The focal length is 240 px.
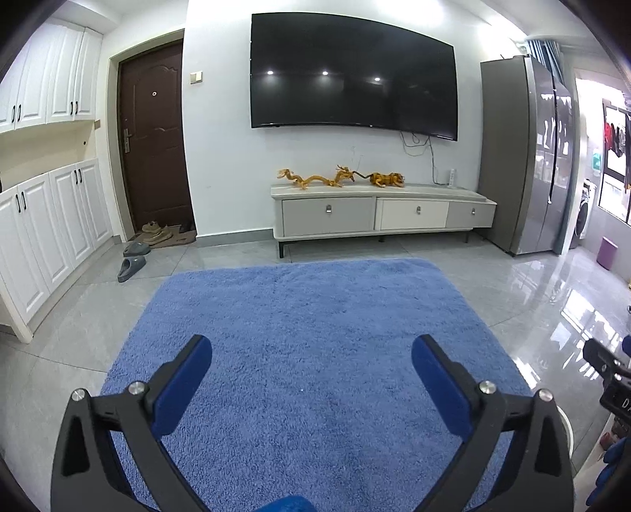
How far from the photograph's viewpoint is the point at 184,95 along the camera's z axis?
1.154 meters

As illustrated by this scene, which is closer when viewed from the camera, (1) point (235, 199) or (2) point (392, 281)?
(2) point (392, 281)

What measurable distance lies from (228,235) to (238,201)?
27.1 cm

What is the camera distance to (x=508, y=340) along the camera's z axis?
2.663 ft

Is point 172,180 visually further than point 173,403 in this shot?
Yes

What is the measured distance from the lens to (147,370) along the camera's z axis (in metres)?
0.255

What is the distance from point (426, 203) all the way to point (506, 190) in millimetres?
846

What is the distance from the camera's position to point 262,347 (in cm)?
30.6

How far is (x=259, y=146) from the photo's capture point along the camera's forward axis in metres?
1.429

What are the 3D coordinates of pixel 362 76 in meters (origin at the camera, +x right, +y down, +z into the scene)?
(0.334, -1.246, 1.211)

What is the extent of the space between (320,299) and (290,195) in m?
1.069

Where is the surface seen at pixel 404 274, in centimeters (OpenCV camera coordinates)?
(17.8, 1.8, 44.4)

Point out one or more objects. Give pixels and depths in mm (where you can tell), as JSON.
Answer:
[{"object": "grey fridge", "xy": [525, 157]}, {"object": "low TV cabinet", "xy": [378, 214], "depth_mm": 1503}, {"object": "blue rug", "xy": [316, 315], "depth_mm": 360}, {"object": "brown door", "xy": [154, 137], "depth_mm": 1673}, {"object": "wall-mounted TV", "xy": [351, 75], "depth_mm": 1202}]

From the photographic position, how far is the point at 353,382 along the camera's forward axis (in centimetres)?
25.5

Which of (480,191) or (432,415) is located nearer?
(432,415)

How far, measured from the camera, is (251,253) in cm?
160.2

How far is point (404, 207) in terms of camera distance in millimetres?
1505

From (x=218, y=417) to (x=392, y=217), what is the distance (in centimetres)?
154.4
